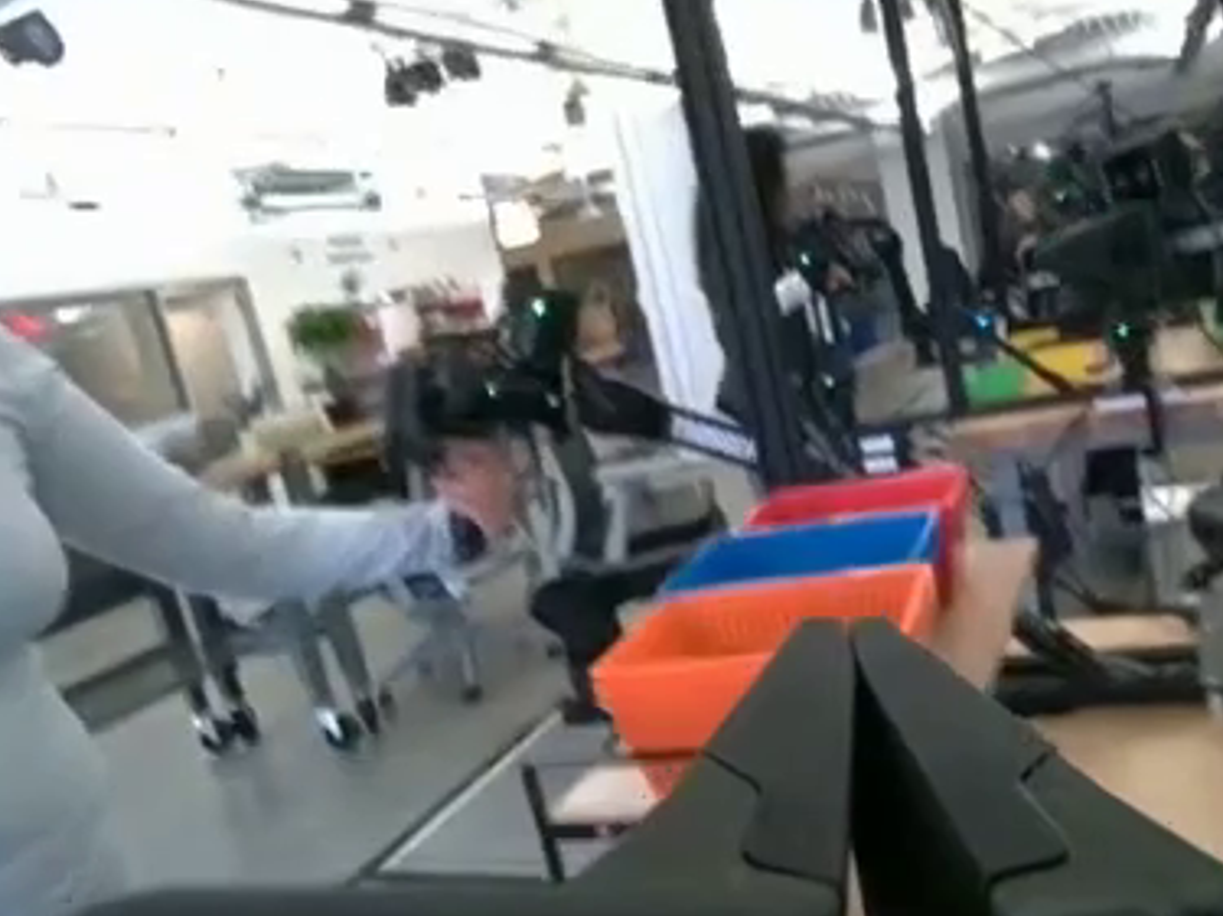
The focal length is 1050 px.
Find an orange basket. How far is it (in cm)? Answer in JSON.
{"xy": [679, 666], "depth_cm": 48.6}
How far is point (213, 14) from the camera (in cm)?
417.4
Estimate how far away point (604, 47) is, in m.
4.621
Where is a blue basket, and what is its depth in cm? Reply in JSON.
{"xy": [761, 552], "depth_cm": 69.7}
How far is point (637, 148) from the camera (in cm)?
375.5
